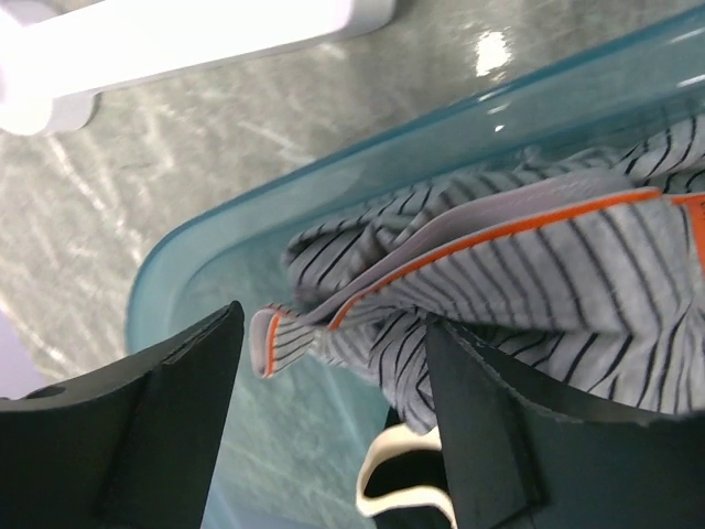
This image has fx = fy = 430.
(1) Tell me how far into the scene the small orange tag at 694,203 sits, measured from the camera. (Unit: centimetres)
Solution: 11.8cm
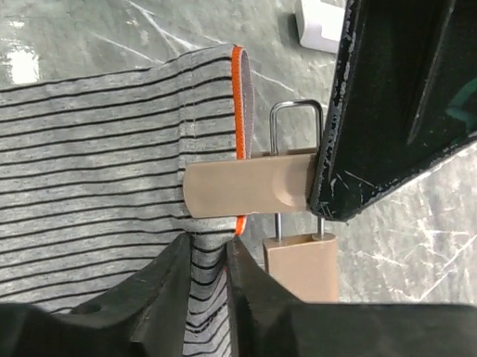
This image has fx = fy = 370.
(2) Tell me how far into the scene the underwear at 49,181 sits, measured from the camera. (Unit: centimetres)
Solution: 15.6cm
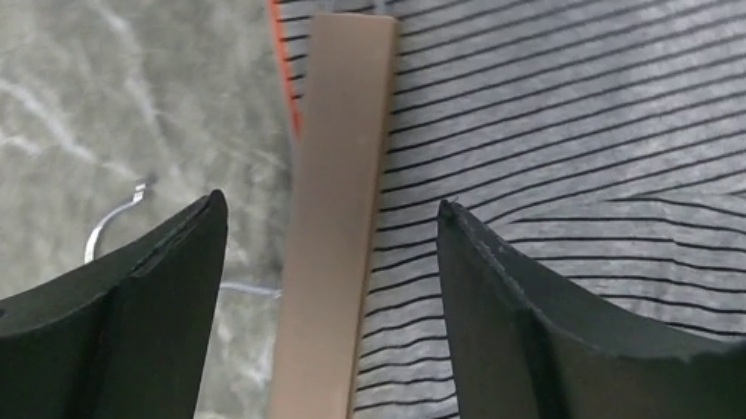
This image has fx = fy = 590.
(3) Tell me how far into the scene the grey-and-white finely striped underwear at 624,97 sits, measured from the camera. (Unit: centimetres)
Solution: 19.7cm
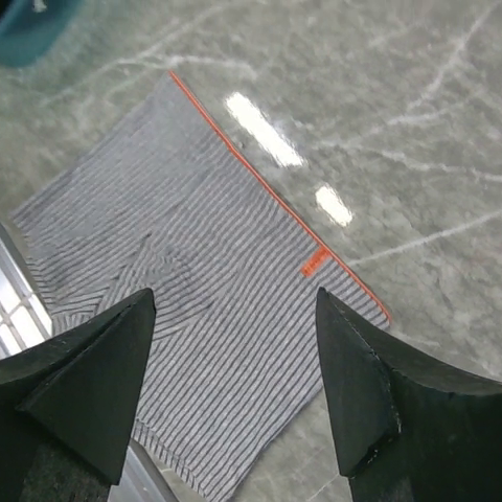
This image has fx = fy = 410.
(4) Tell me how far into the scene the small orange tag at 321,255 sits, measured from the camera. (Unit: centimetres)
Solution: 36.1cm
